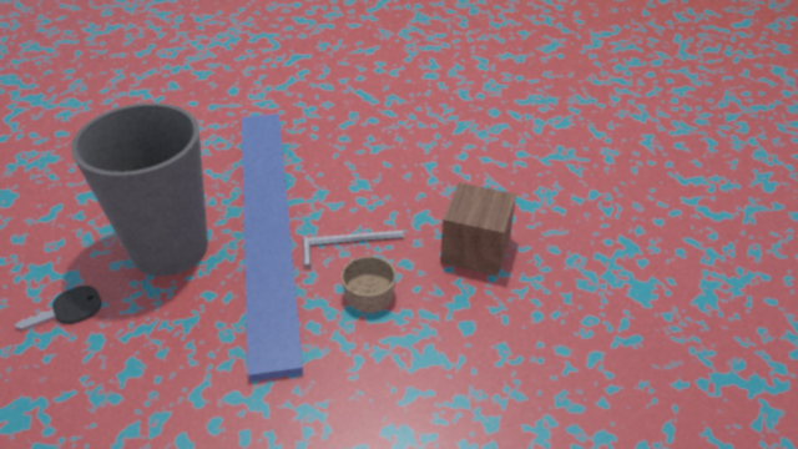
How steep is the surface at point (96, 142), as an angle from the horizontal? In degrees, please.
83°
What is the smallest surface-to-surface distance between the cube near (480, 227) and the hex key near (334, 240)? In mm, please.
29 millimeters
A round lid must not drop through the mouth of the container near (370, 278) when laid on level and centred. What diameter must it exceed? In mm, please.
31 millimeters
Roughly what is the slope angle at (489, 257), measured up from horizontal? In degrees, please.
90°
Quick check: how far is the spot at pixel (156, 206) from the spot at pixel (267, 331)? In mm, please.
95 millimeters
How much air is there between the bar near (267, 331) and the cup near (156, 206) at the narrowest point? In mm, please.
24 millimeters
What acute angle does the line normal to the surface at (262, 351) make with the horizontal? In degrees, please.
90°
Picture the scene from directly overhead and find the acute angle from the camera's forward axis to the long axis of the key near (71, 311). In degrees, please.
60°
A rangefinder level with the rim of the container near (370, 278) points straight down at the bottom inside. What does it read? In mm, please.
12 millimeters
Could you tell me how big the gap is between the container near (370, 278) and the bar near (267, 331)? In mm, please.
29 millimeters
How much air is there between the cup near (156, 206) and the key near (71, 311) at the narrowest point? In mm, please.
27 millimeters
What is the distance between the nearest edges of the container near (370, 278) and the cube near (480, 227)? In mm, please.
35 millimeters
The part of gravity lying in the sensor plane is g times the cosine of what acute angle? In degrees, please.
42°
